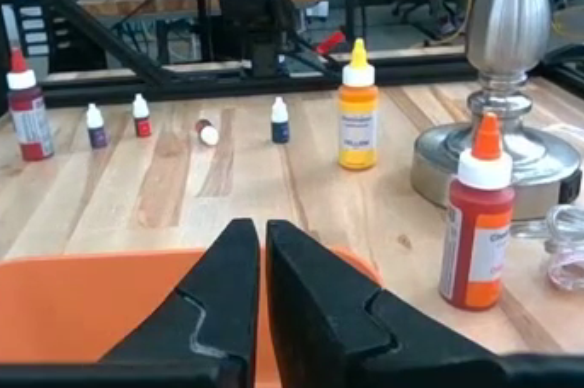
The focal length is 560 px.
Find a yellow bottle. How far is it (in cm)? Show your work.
Pixel: (358, 79)
Edge pixels: (358, 39), (358, 169)
Apparent size = 169 − 39 = 130 px
True size ≈ 11.8 cm
Distance from the camera = focal length × true size ÷ apparent size = 560 × 11.8 ÷ 130 = 50.8 cm
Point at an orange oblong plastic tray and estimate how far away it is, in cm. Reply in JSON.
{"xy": [17, 317], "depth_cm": 27.9}
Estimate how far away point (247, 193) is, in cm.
49.9
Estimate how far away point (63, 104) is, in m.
0.774
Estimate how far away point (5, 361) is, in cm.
27.8
